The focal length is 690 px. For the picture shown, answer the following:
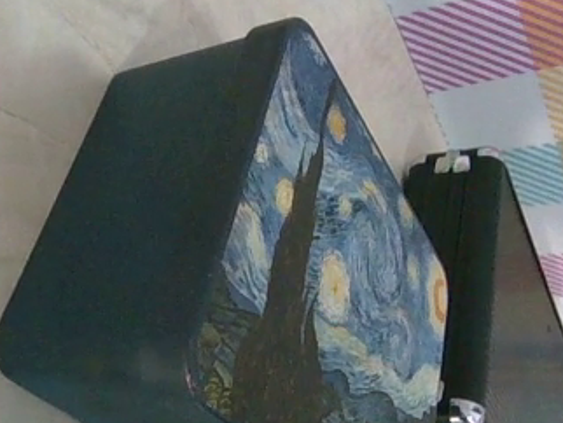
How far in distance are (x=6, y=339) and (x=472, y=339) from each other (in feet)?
0.978

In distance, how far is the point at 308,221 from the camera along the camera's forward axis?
21.0 centimetres

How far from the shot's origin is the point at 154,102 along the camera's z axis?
223mm

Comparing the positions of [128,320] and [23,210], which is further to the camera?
[23,210]

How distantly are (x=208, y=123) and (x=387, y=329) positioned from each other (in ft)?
0.352

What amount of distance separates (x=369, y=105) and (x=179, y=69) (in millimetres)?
264

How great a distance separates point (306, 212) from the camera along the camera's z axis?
209 mm

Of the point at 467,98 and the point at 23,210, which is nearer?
the point at 23,210

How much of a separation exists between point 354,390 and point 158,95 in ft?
0.383

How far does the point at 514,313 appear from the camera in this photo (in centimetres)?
48.6

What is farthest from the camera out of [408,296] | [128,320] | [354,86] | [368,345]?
[354,86]

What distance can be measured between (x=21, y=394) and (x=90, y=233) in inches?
2.13

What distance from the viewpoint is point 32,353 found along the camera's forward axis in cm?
18.3

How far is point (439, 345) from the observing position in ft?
1.021

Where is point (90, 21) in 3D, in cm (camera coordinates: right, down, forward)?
(-6.9, -6.9, 24.1)

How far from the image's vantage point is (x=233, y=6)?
0.331 metres

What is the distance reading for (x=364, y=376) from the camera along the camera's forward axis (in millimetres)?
237

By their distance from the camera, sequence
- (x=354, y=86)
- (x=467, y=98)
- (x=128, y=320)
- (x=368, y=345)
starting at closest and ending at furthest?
(x=128, y=320), (x=368, y=345), (x=354, y=86), (x=467, y=98)

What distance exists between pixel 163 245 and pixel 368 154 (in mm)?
102

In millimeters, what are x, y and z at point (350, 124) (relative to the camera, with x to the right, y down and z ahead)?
(23, -30, 244)

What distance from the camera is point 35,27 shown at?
218 millimetres

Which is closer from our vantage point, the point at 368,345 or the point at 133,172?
the point at 133,172

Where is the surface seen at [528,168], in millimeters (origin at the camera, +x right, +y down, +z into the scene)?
(231, -40, 685)
